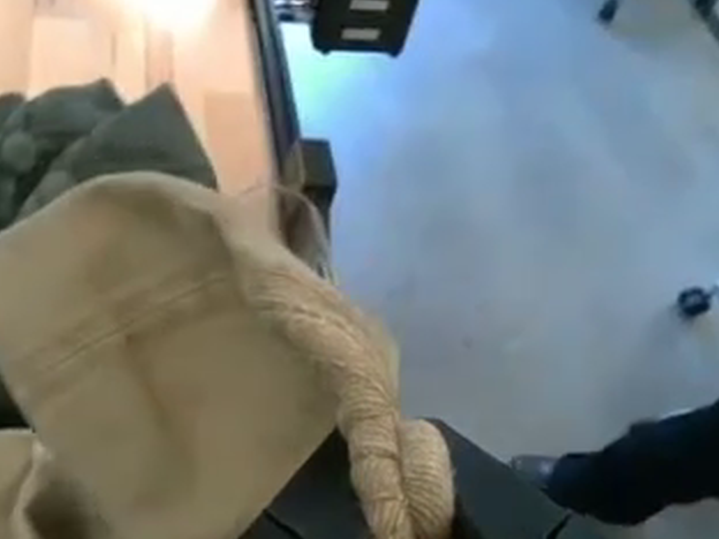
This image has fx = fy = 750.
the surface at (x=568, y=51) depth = 220.3 centimeters.
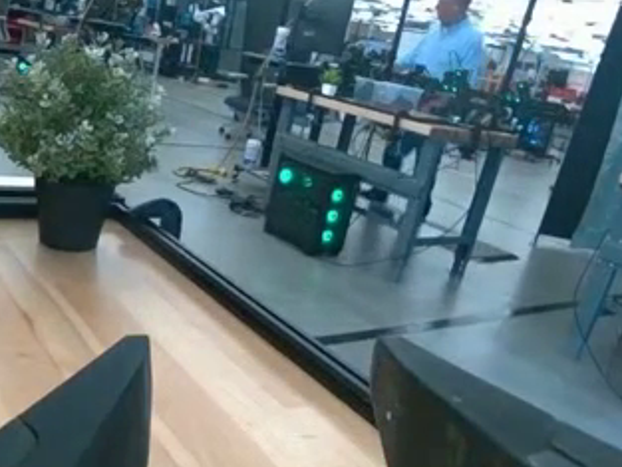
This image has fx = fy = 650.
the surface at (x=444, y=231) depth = 420.3 centimeters.
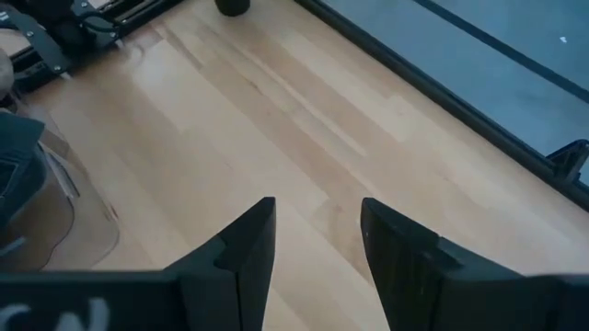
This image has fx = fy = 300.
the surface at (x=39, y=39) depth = 52.6 centimeters.
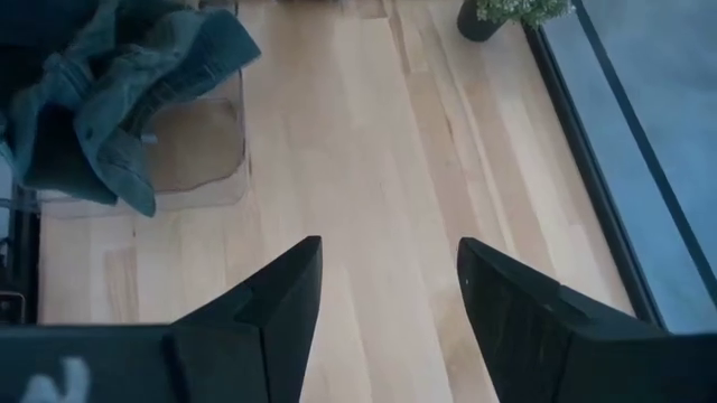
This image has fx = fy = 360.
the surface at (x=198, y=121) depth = 47.4 centimeters.
